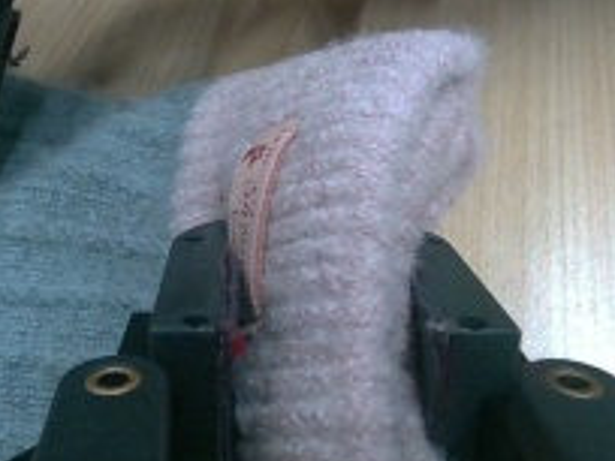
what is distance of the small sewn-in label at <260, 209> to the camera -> 9.5 cm
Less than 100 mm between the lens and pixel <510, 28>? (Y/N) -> N
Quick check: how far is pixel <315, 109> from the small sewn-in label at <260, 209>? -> 1.8 cm
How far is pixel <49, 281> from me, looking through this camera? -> 11.9 cm
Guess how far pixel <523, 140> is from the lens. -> 15.6 cm
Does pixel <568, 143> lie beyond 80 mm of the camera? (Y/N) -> Y
